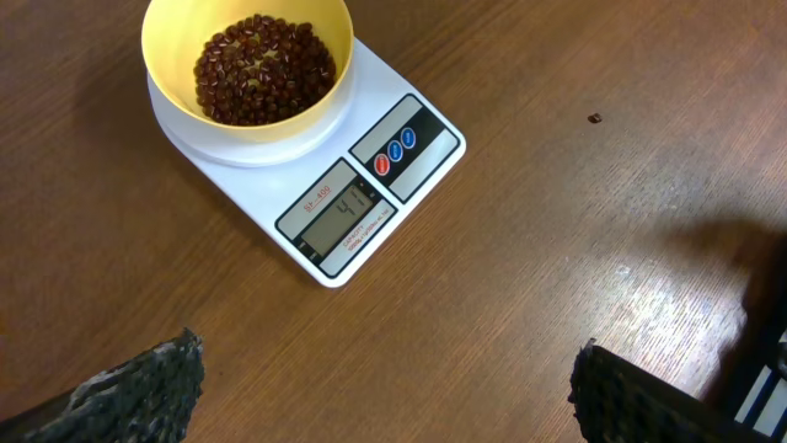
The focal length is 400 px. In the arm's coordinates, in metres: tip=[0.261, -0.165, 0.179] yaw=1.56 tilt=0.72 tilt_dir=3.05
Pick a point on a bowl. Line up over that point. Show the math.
Bowl: pixel (181, 23)
Going straight down, the gripper lands at: (372, 340)
Gap right in the image ≈ -0.125 m
Gap up in the image ≈ 0.189 m
Image right, in the arm's axes = (cos(yaw), sin(yaw)) = (cos(1.56), sin(1.56)) = (0.011, 1.000)
Image up, in the arm's axes = (-sin(yaw), cos(yaw)) = (-1.000, 0.011)
Move = gap right × image right + gap up × image up = -0.125 × (0.011, 1.000) + 0.189 × (-1.000, 0.011) = (-0.190, -0.123) m
Goal = tip + move = (0.261, -0.165) + (-0.190, -0.123) = (0.071, -0.288) m
Distance to move = √((-0.190)² + (-0.123)²) = 0.226 m
Lined up before the move (within 0.02 m)? 0.226 ≥ 0.02, so no
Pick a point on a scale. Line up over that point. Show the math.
Scale: pixel (328, 186)
Going straight down, the gripper lands at: (372, 340)
Gap right in the image ≈ -0.034 m
Gap up in the image ≈ 0.104 m
Image right, in the arm's axes = (cos(yaw), sin(yaw)) = (cos(1.56), sin(1.56)) = (0.011, 1.000)
Image up, in the arm's axes = (-sin(yaw), cos(yaw)) = (-1.000, 0.011)
Move = gap right × image right + gap up × image up = -0.034 × (0.011, 1.000) + 0.104 × (-1.000, 0.011) = (-0.104, -0.033) m
Goal = tip + move = (0.261, -0.165) + (-0.104, -0.033) = (0.157, -0.198) m
Distance to move = √((-0.104)² + (-0.033)²) = 0.109 m
Lined up before the move (within 0.02 m)? 0.109 ≥ 0.02, so no
